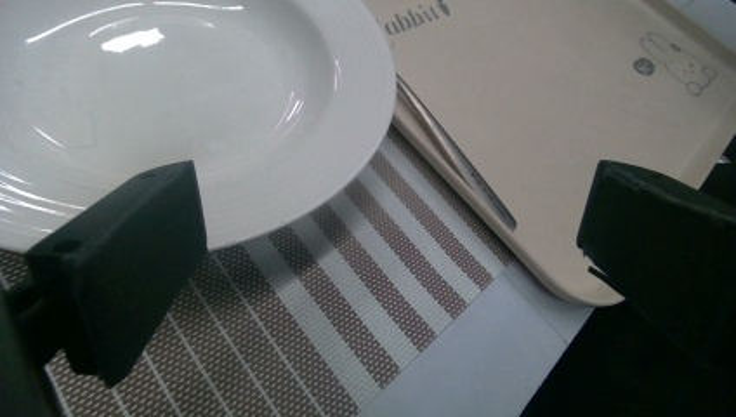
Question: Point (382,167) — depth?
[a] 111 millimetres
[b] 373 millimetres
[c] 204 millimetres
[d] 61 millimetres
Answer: c

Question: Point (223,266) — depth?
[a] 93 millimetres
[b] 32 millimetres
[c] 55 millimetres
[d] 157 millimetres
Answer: d

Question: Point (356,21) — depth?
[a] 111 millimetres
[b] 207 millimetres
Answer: b

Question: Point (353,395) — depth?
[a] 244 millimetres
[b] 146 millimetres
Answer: b

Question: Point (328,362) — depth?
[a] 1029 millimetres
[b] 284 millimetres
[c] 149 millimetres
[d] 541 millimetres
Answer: c

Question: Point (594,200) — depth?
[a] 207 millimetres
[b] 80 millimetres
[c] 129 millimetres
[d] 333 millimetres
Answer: b

